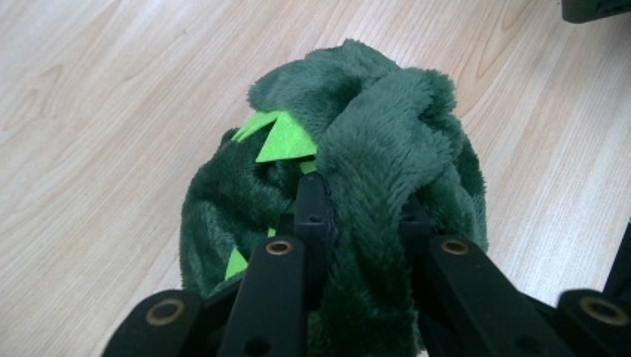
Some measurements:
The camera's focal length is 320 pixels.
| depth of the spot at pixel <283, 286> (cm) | 6.1 |
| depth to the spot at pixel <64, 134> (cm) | 23.0 |
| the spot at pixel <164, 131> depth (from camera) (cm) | 23.0 |
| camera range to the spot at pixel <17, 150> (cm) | 22.7 |
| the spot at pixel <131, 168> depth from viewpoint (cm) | 22.4 |
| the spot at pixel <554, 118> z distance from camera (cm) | 23.5 |
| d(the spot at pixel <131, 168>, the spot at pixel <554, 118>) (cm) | 30.6 |
